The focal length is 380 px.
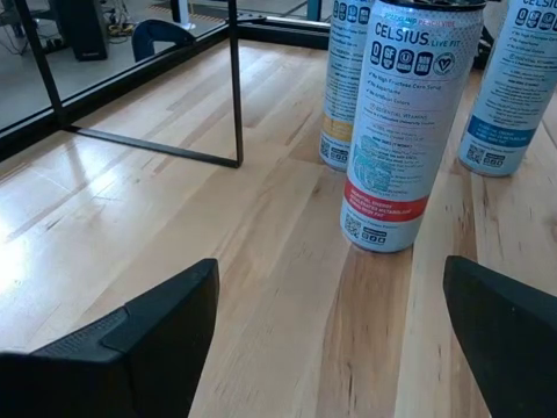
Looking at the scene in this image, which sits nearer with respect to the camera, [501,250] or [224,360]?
[224,360]

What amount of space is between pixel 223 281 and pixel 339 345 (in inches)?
3.26

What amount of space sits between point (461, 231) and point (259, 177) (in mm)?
173

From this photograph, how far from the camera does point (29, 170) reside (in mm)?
339

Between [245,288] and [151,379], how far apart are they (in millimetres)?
171

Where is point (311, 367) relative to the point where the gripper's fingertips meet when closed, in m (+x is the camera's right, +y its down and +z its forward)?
(0.002, 0.063, 0.087)

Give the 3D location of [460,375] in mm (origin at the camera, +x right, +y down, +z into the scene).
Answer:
(96, 88, 192)

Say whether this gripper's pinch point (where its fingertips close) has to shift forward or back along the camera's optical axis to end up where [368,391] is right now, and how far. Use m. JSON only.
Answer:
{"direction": "forward", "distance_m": 0.077}

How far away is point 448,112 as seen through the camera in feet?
0.648

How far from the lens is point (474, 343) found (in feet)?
0.286

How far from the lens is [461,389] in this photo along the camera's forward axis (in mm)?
186

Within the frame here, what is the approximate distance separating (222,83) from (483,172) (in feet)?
1.120

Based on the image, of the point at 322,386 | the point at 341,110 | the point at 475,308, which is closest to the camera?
the point at 475,308

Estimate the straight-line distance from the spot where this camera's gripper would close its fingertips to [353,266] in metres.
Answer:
0.149

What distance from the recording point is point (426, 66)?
178 mm

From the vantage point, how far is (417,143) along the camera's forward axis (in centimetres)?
20.5

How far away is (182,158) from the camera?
358 mm

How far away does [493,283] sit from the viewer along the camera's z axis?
8.2 centimetres

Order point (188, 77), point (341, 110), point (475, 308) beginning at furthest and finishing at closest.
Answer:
point (188, 77), point (341, 110), point (475, 308)

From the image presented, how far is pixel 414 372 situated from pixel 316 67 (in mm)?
476

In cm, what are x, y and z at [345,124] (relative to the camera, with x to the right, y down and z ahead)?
(5.7, -7.1, 31.8)

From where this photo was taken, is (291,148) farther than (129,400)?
Yes

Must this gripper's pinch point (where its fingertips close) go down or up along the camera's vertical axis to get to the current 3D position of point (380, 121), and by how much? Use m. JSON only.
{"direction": "up", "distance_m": 0.068}

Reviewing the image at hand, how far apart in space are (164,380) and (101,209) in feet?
0.833

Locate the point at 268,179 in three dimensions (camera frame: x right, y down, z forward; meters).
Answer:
(-0.008, -0.026, 0.333)

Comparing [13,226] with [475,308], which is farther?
[13,226]

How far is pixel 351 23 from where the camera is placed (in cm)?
27.1
